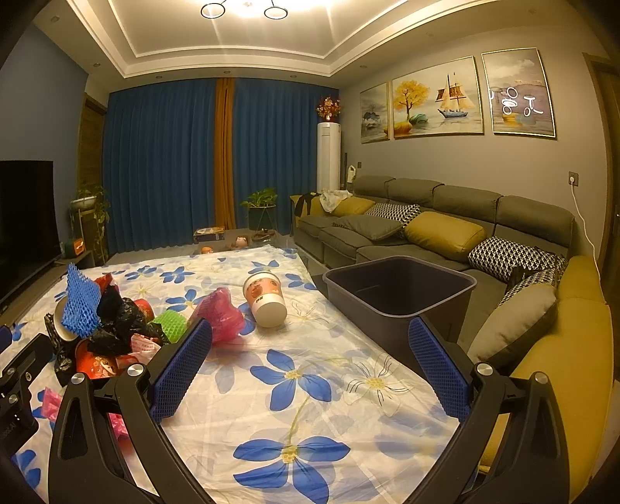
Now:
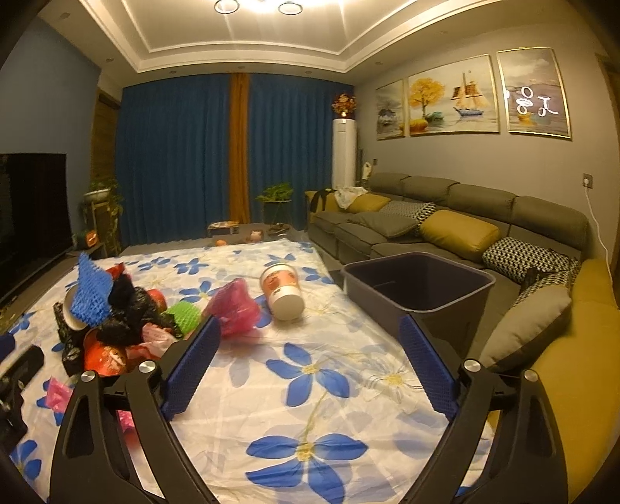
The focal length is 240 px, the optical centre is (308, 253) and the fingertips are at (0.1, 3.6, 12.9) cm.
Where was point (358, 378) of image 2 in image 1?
[340, 382]
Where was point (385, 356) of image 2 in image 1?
[367, 361]
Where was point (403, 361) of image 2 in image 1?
[384, 364]
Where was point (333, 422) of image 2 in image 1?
[316, 425]
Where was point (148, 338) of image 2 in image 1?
[136, 348]
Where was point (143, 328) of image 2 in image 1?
[131, 339]
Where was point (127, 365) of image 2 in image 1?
[117, 373]
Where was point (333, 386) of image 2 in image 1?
[315, 390]
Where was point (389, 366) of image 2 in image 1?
[370, 370]
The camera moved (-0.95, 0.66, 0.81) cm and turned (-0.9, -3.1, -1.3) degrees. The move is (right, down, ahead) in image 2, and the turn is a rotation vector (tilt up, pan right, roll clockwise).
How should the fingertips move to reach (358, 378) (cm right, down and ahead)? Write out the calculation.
Match in image 1: (340, 382)
Lens distortion: too large to triangulate
Estimated depth ≈ 25.4 cm
Right of the camera ≈ 6.0 cm
Down from the camera ≈ 14.9 cm
From the fingertips = (right, down, depth) - fingertips = (6.0, 14.9, 25.4) - (0.1, 3.6, 12.9) = (5.9, 11.3, 12.5) cm
Between the fingers? no
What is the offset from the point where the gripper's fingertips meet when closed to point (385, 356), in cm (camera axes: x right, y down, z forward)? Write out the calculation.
Match in image 1: (367, 361)
Lens distortion: too large to triangulate
Estimated depth ≈ 28.5 cm
Right of the camera ≈ 10.2 cm
Down from the camera ≈ 13.7 cm
From the fingertips = (right, down, depth) - fingertips = (10.2, 13.7, 28.5) - (0.1, 3.6, 12.9) = (10.1, 10.1, 15.6) cm
Between the fingers? no
